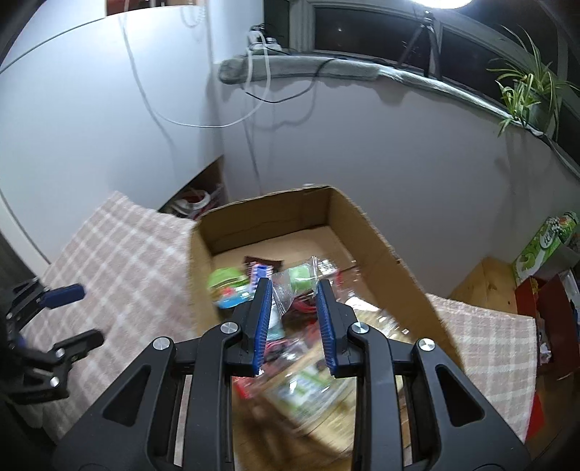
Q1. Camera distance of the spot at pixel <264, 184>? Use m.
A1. 0.732

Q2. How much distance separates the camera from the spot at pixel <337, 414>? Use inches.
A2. 4.0

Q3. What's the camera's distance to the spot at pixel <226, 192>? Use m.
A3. 0.838

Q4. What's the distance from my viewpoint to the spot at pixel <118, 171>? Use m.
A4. 0.369

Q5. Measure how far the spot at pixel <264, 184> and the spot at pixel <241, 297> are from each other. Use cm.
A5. 58.0

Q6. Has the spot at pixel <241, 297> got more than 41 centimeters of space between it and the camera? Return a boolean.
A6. False

